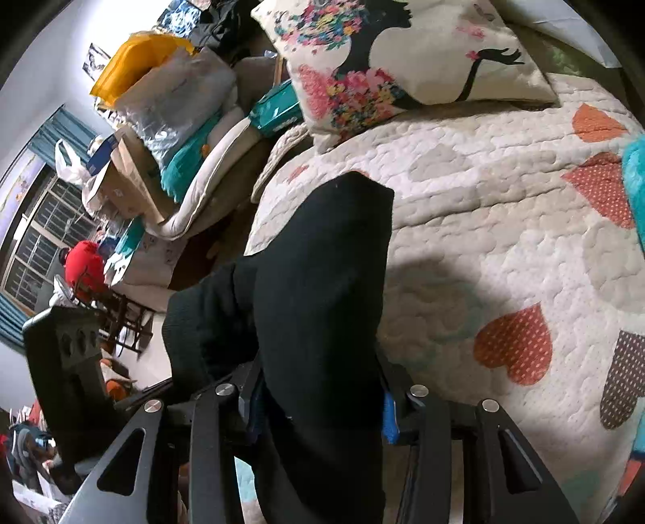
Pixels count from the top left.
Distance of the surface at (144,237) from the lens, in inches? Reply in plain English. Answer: The distance between the lens and the surface at (144,237) is 37.7 inches.
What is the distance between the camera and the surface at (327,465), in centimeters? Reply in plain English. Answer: Measured from the camera, the surface at (327,465) is 7.6 centimeters away.
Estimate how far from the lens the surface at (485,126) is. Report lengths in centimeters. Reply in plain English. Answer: The range from the camera to the surface at (485,126) is 19.9 centimeters.
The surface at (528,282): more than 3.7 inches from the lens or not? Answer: yes
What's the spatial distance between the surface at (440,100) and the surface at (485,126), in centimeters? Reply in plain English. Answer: Taking depth into account, the surface at (440,100) and the surface at (485,126) are 6.6 centimeters apart.
